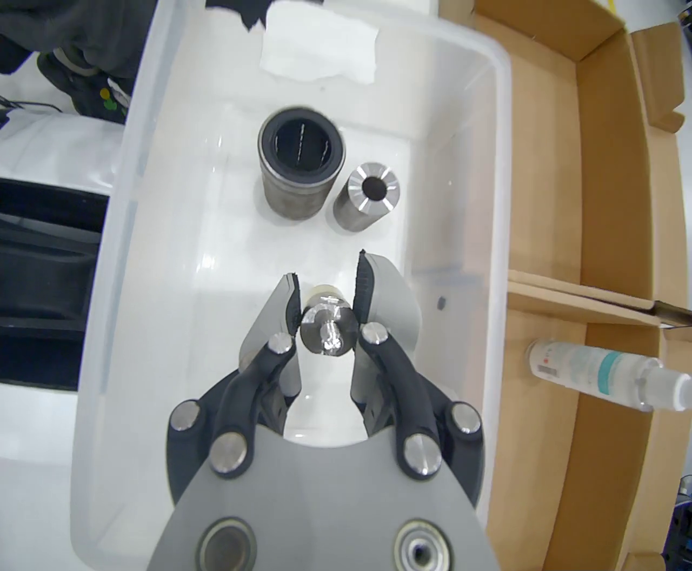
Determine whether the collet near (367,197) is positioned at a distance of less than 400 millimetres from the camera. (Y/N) Y.
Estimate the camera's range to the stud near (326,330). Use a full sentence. The z-distance from the camera to the stud near (326,330) is 104 millimetres.
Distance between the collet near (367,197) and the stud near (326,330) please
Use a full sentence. Between the collet near (367,197) and the stud near (326,330), the distance is 110 millimetres.
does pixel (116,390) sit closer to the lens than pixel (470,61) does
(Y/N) Y.
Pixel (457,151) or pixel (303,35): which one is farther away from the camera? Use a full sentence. Ranking pixel (457,151) and pixel (303,35) by depth, the farther comes out as pixel (457,151).
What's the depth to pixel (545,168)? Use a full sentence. The photo places pixel (545,168) at a depth of 274 millimetres.
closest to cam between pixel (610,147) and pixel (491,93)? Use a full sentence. Between pixel (610,147) and pixel (491,93), the lens is nearest to pixel (491,93).
